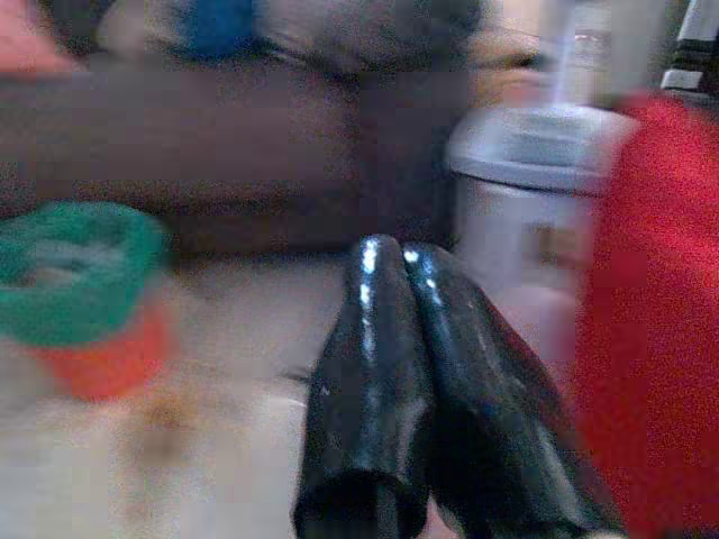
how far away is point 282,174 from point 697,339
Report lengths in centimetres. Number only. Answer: 77.9
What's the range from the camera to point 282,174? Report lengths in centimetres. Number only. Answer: 88.1
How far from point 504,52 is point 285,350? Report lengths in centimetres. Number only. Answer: 71.7
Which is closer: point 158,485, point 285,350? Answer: point 158,485
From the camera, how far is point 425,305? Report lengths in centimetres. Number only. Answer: 7.1
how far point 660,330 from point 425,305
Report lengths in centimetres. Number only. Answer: 19.4
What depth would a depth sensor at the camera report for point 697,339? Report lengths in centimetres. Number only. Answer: 18.7
